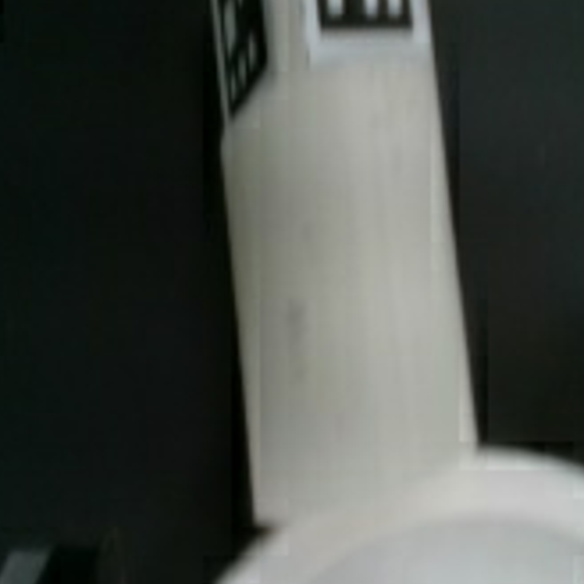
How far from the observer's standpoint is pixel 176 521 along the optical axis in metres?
0.12

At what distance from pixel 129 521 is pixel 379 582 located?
0.178 ft

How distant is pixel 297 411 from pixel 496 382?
0.189ft

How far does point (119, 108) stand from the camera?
132 millimetres

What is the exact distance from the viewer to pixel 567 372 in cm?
12.6

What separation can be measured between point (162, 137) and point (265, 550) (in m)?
0.06

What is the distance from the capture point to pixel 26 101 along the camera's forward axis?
13.2 centimetres

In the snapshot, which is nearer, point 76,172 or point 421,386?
point 421,386

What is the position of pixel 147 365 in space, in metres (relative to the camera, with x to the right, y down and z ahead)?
(-0.032, 0.009, 0.127)

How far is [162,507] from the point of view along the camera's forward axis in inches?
4.92

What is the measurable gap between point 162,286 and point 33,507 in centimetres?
3.8

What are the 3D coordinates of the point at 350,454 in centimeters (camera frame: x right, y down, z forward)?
(0.9, 1.4, 8.9)

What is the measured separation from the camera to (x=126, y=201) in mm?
130

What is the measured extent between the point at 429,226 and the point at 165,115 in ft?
0.22

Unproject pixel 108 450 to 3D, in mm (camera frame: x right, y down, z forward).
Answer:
(-40, 20, 126)

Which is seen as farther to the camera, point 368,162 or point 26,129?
point 26,129

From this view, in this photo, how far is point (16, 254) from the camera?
0.425ft

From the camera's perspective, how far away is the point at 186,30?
133mm

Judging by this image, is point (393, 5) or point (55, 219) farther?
point (55, 219)

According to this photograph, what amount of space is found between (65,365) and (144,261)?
2.1 centimetres

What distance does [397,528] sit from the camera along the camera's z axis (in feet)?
0.39
